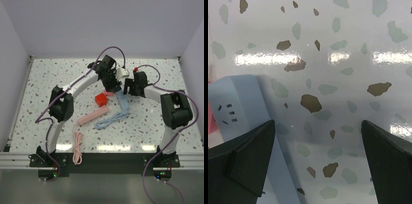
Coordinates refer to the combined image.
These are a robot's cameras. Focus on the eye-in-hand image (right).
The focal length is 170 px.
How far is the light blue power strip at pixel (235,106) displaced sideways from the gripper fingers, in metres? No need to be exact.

left 0.07 m

